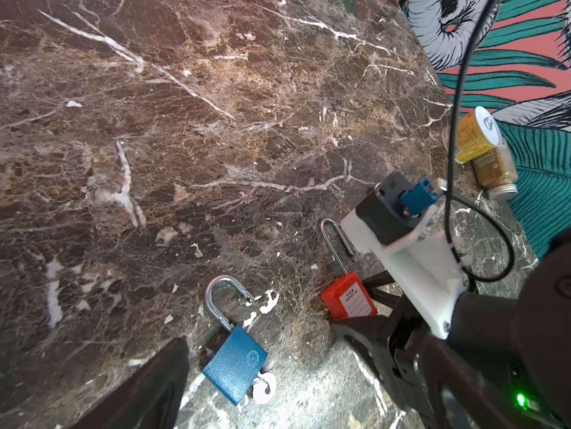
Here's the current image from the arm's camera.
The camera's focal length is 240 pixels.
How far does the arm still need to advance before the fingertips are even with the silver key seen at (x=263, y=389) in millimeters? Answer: about 49 millimetres
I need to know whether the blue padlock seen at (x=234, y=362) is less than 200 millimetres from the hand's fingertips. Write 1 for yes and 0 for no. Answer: 1
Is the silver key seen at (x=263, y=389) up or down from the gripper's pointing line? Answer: down
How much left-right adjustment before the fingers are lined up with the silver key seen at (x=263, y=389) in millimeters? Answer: 28 millimetres to the left
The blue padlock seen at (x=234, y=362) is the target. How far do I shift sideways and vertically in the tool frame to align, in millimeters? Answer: 48 millimetres to the left; 84 millimetres down
